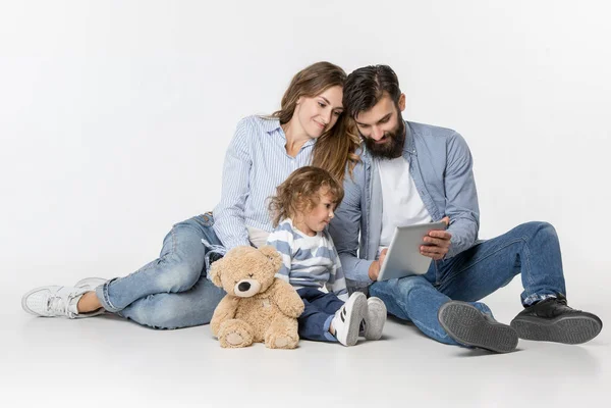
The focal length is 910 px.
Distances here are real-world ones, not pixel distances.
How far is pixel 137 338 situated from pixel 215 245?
59 centimetres

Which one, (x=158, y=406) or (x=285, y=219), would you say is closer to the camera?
(x=158, y=406)

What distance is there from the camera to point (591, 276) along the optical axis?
5297 mm

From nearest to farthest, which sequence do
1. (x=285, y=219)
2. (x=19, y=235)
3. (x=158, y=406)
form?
(x=158, y=406) → (x=285, y=219) → (x=19, y=235)

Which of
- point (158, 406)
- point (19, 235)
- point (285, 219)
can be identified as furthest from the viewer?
point (19, 235)

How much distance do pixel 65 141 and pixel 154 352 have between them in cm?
298

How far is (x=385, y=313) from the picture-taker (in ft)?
12.4

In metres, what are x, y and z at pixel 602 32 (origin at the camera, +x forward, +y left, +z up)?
(6.33, -2.06, 1.19)

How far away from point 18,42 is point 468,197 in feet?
12.0

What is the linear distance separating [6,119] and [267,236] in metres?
2.90

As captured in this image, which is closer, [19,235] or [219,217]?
[219,217]

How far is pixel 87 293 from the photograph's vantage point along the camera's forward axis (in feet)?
14.3

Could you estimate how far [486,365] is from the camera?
3.30 m

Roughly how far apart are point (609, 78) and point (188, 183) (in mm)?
2948

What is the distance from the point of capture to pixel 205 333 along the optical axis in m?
4.01

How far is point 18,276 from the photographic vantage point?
5.28 meters

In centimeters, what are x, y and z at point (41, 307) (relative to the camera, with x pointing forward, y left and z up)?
(434, 126, -49)

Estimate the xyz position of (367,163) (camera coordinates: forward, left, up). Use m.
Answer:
(4.24, -0.29, 0.19)

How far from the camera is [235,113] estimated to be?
6.00 meters

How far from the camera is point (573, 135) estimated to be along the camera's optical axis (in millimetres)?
6180

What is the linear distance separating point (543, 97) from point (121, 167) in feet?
9.48

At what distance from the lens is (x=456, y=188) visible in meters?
4.18

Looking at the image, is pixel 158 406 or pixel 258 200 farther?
pixel 258 200
